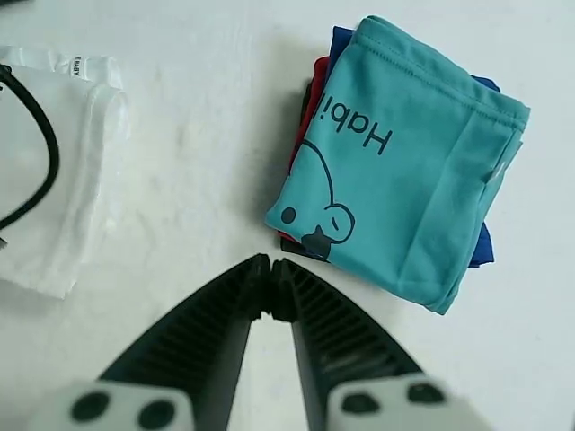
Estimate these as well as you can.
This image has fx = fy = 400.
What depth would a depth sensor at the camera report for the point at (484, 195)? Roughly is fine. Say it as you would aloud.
Twenty-nine centimetres
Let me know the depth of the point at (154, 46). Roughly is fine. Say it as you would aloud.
Thirty-three centimetres
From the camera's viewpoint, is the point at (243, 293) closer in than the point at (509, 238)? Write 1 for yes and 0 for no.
1
